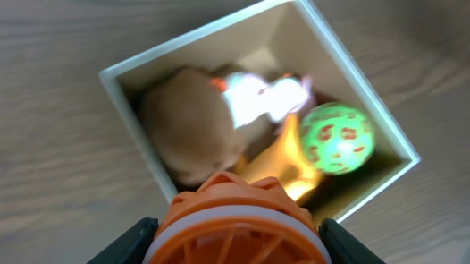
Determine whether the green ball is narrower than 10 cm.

Yes

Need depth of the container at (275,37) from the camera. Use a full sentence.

In camera coordinates, the container at (275,37) has a depth of 32 cm.

